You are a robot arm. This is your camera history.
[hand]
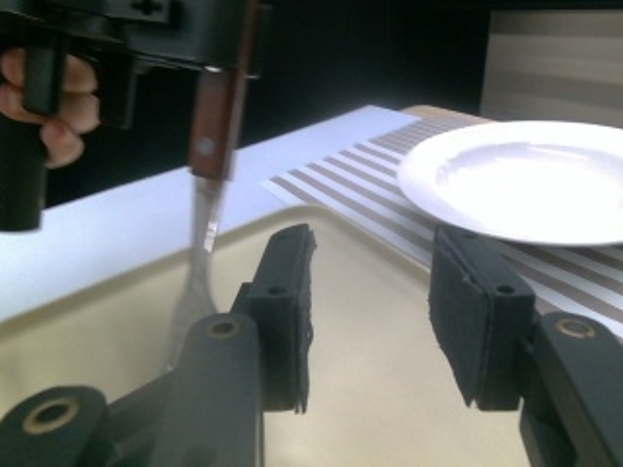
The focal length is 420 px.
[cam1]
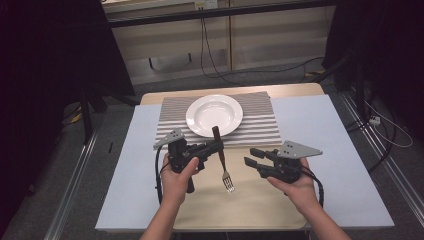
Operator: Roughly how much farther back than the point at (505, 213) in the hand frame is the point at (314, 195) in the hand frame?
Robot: Around 86 mm.
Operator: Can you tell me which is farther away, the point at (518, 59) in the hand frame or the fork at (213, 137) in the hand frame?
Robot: The point at (518, 59) in the hand frame.
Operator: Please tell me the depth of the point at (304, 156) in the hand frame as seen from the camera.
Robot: Around 494 mm.
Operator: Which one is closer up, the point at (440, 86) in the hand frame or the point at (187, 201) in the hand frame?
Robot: The point at (187, 201) in the hand frame.
